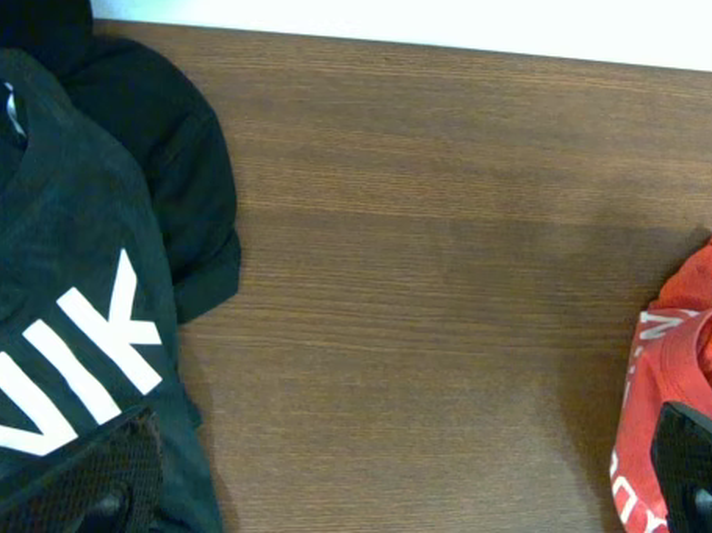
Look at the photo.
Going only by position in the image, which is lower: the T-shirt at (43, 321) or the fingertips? the fingertips
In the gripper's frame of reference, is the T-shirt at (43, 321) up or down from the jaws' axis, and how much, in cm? 11.3 cm down
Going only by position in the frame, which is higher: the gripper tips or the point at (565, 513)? the gripper tips
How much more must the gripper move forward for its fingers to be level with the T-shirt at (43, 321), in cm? approximately 20.4 cm
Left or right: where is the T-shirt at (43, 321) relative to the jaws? left
